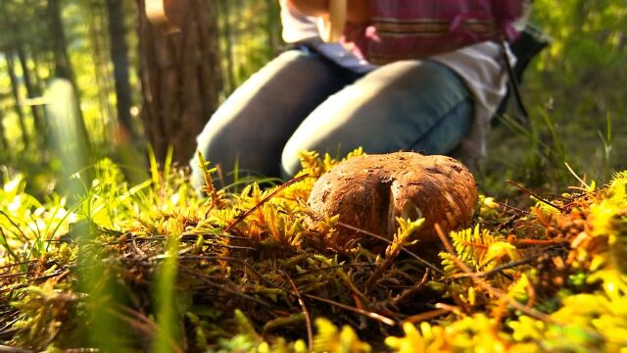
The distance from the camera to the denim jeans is 1.44 meters.
